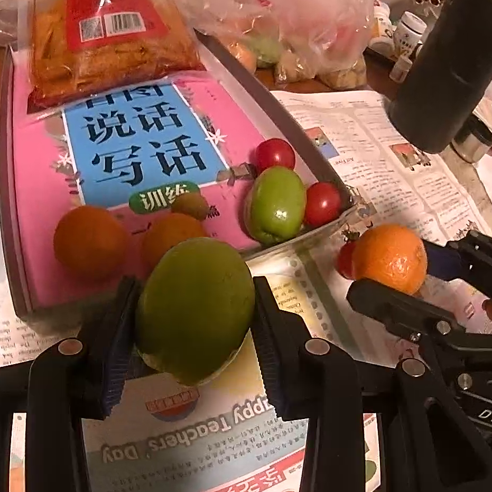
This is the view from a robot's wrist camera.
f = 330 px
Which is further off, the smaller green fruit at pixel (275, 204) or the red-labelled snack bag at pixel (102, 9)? I'd go with the red-labelled snack bag.
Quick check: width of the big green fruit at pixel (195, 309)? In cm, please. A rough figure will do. I'd put it at 4 centimeters.
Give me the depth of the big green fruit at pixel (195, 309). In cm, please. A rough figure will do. The big green fruit at pixel (195, 309) sits about 9 centimeters away.
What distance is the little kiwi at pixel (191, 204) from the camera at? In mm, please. Roughly 205 millimeters from the viewpoint.
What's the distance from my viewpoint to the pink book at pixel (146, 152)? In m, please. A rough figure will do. The camera is 0.25 meters from the pink book at pixel (146, 152).
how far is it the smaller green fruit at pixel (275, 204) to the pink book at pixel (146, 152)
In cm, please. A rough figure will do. Roughly 11 centimeters.
